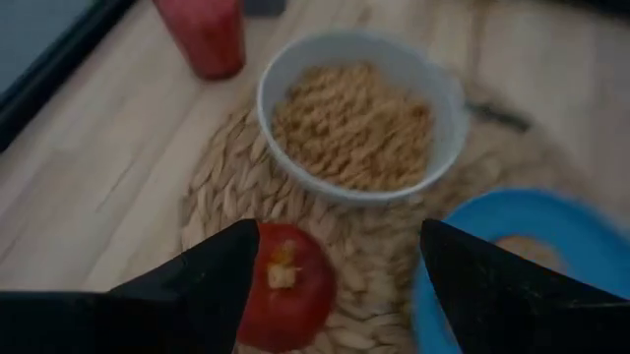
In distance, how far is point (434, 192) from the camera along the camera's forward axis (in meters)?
0.280

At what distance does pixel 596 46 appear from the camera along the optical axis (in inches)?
14.98

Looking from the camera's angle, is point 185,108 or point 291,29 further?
point 291,29

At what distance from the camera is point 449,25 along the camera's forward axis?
1.241ft

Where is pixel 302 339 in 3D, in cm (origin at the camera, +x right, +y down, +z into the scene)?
(-0.7, 8.3, 16.5)

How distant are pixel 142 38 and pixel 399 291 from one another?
14.19 inches

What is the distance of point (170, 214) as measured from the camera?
0.876 ft

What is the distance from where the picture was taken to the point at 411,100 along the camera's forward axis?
256 millimetres

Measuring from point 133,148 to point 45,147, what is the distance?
0.254ft

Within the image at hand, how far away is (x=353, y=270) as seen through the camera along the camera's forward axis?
0.250 m

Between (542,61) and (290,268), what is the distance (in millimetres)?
387

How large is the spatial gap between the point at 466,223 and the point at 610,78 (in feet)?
0.958

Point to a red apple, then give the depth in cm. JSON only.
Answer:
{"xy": [287, 288], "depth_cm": 16.3}

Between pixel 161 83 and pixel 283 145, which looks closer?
pixel 283 145

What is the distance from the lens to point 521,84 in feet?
1.146

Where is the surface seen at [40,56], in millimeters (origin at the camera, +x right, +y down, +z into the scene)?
(-269, -121, 307)

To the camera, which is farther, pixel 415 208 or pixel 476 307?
pixel 415 208

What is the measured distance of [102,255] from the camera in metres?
0.252
